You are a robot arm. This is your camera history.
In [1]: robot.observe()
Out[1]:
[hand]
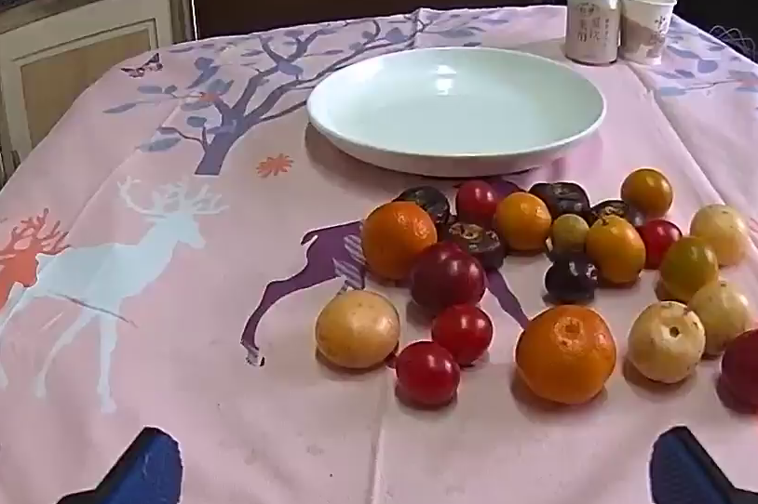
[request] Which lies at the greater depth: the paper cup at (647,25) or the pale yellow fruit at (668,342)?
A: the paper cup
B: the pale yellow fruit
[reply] A
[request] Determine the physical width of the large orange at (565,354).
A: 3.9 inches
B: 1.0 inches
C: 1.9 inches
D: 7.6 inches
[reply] C
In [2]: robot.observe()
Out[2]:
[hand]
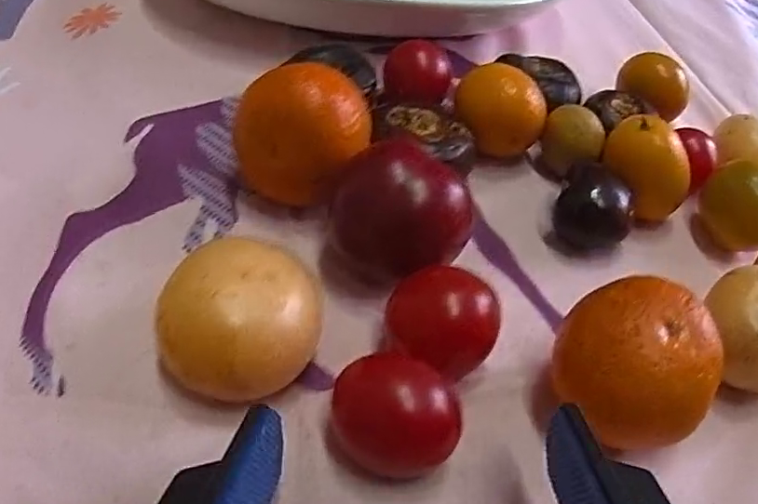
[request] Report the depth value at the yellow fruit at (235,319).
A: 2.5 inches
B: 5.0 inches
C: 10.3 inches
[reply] B
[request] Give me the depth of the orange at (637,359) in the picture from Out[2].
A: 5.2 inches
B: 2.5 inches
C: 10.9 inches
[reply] A
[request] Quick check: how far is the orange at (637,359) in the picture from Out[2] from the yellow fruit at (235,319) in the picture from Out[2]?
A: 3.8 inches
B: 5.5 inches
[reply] A
